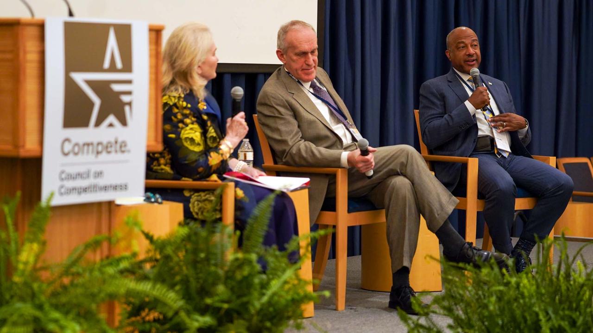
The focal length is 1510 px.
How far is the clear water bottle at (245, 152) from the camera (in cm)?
698.4
